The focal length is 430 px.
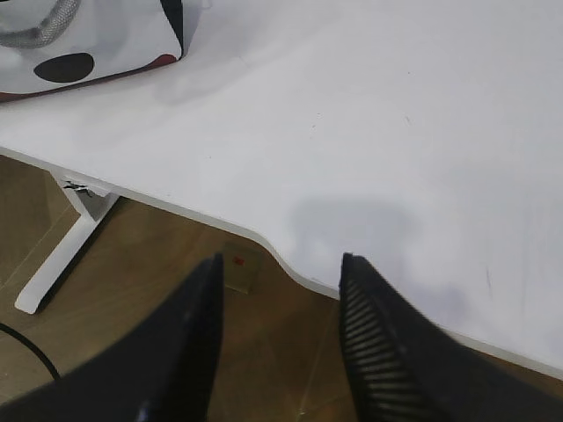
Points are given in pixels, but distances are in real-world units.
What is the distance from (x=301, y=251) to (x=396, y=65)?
25.7cm

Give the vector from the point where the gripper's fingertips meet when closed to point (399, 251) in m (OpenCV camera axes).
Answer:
(0.094, 0.020, 0.224)

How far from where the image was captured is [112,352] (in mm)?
75

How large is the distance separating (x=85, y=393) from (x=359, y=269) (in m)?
0.066

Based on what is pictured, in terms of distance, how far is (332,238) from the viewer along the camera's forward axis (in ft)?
1.153

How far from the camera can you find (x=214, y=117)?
43.1 cm

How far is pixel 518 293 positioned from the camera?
32.5cm

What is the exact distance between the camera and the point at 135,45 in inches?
17.21

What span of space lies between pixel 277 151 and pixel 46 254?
3.887ft

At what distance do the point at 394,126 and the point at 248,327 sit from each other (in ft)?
3.060

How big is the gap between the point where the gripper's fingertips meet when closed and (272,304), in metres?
1.172

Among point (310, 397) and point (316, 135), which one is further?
point (310, 397)

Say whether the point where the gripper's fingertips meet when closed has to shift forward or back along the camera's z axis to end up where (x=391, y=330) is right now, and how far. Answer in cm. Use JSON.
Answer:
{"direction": "back", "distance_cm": 4.0}

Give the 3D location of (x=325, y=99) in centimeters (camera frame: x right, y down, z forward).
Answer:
(4.4, -9.8, 44.6)

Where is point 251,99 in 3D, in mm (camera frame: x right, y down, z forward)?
(-33, -98, 446)

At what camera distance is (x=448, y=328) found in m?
0.310

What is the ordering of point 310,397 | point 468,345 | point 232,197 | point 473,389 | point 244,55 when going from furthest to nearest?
1. point 310,397
2. point 244,55
3. point 232,197
4. point 468,345
5. point 473,389

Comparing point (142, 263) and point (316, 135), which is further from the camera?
point (142, 263)

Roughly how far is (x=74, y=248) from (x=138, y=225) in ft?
0.636

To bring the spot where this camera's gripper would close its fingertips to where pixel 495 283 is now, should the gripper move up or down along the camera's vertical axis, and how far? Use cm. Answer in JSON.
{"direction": "down", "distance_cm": 4.2}

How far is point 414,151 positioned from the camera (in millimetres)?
405

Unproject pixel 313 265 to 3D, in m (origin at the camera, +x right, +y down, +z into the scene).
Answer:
(0.024, 0.056, 0.338)

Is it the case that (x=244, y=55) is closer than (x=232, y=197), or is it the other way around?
(x=232, y=197)

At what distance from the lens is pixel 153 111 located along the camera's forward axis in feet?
1.430

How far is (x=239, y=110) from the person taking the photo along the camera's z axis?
0.437 m

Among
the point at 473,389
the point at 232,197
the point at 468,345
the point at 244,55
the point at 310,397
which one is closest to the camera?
the point at 473,389

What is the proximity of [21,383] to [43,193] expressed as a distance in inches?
23.89
